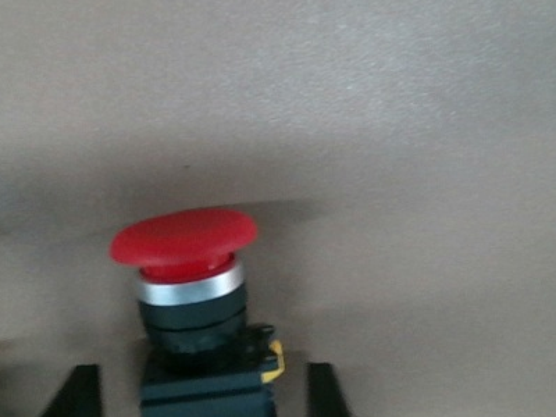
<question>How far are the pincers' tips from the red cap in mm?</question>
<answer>54</answer>
